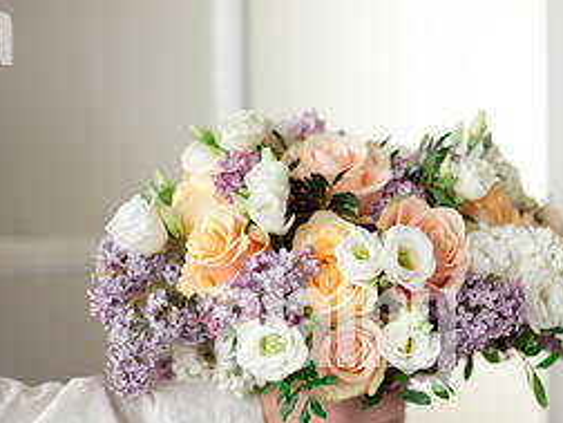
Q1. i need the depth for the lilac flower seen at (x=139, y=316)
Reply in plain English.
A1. The lilac flower seen at (x=139, y=316) is at a depth of 0.993 metres.

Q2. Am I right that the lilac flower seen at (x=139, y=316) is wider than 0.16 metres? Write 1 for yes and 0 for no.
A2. 0

